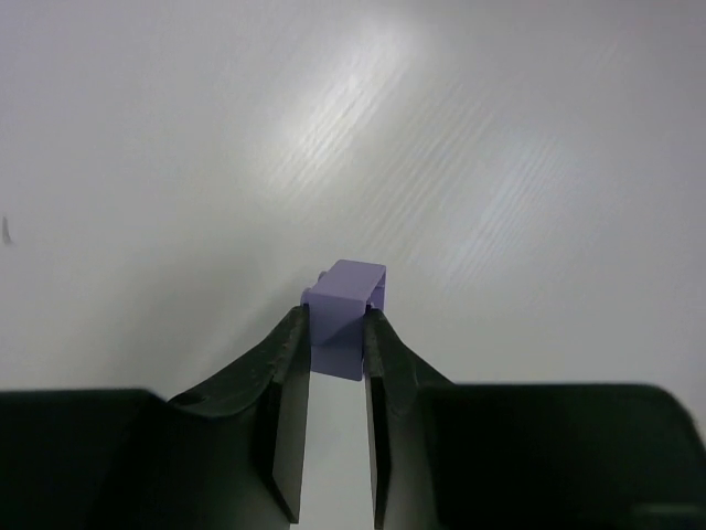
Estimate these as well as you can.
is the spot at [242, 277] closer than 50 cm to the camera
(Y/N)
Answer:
Y
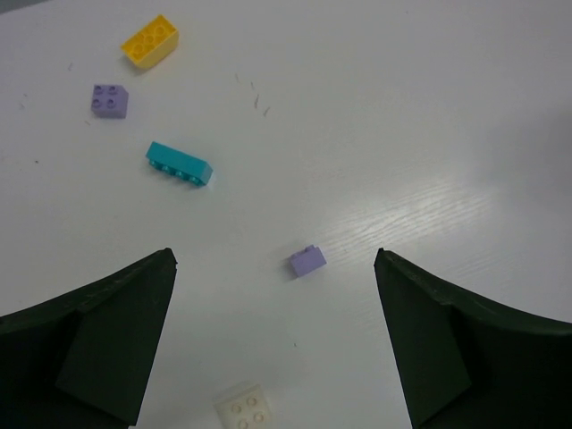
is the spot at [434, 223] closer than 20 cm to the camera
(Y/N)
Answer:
N
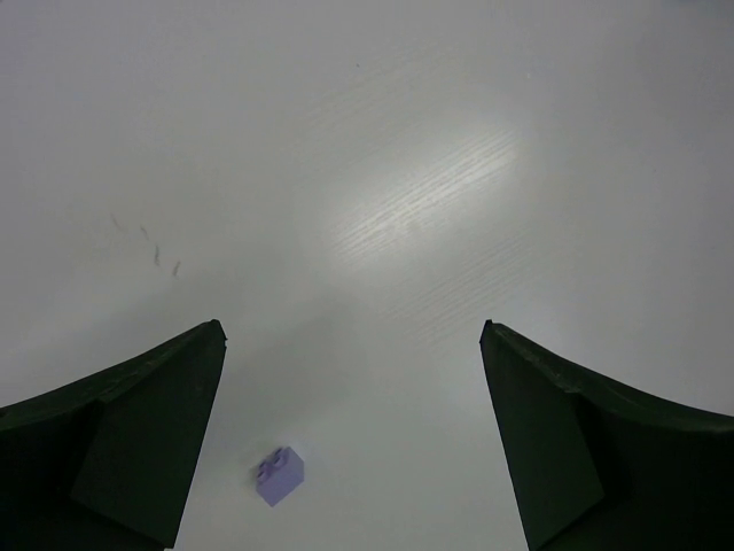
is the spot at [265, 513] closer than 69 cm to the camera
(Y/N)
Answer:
Y
